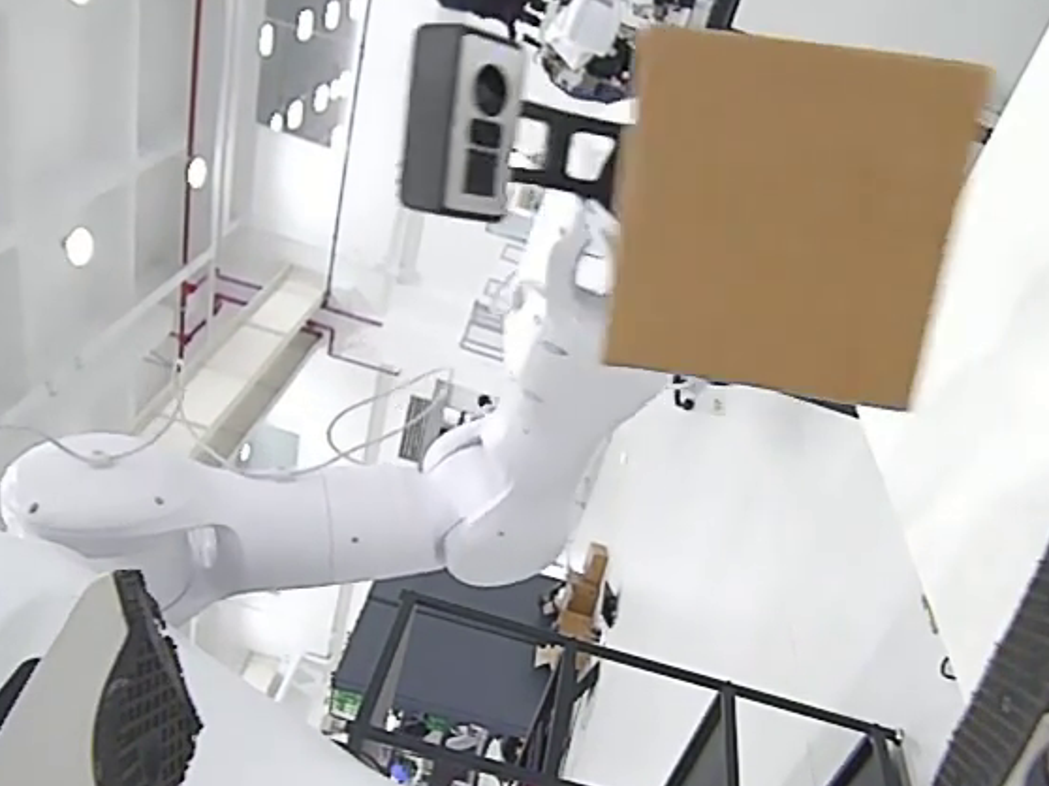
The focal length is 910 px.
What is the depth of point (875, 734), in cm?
196.9
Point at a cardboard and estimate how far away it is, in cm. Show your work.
Pixel: (786, 185)
Edges: (766, 386), (816, 45)
Span in pixels = √((816 - 766)² + (386 - 45)²) = 345 px
Actual span ≈ 8.1 cm
Distance = focal length × actual span / span in pixels = 910 × 8.1 / 345 = 21.4 cm
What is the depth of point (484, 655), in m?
3.202
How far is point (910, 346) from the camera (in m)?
0.227
